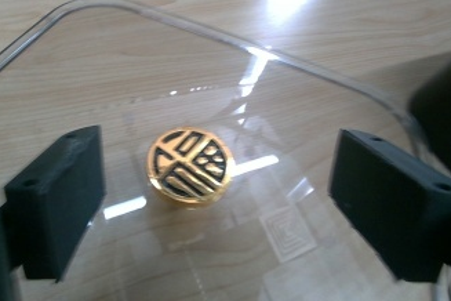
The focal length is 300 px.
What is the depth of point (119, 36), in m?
0.199
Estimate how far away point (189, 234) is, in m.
0.131
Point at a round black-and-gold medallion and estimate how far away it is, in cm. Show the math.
Pixel: (191, 162)
Opposite edges: (148, 153), (230, 180)
Apparent size = √((230 - 148)² + (180 - 153)²) = 86 px
Actual size ≈ 3.2 cm
Distance from the camera = focal length · actual size / apparent size = 300 · 3.2 / 86 = 11.2 cm
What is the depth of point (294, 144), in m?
0.168
